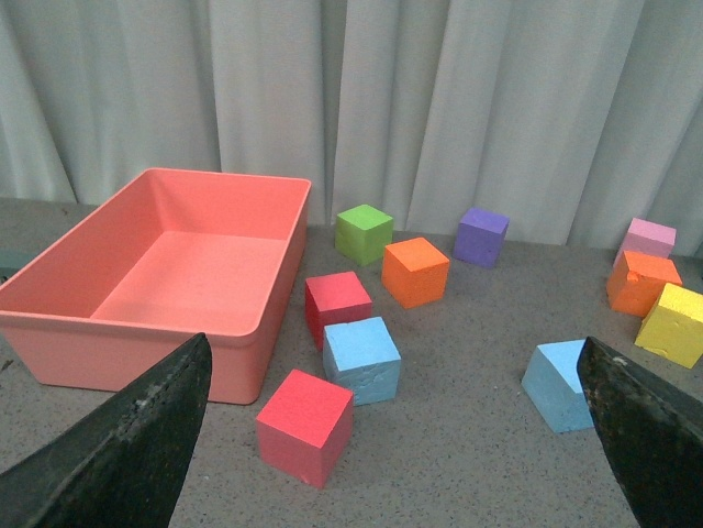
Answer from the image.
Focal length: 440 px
Which way would a fan aimed from the yellow block at pixel <672, 327> at the purple block at pixel <481, 228> push the air, right or left as seen by the camera?
1. right
2. left
2
If a banner gradually covered the image from the top down, which of the red block at pixel <303, 424> or the purple block at pixel <481, 228> would be hidden first?
1. the red block
2. the purple block
2
Is it false or true that the purple block at pixel <481, 228> lies on the side of the red block at pixel <303, 424> opposite the left?
1. true
2. false
1
If a depth map placed the smooth blue block at pixel <359, 352> at the distance where the purple block at pixel <481, 228> really is, would the mapped distance for the smooth blue block at pixel <359, 352> be too high or too low?
1. too high
2. too low
1
Scanning the photo from the right edge inward, does the smooth blue block at pixel <359, 352> show up later than the yellow block at pixel <672, 327>?
1. yes
2. no
1
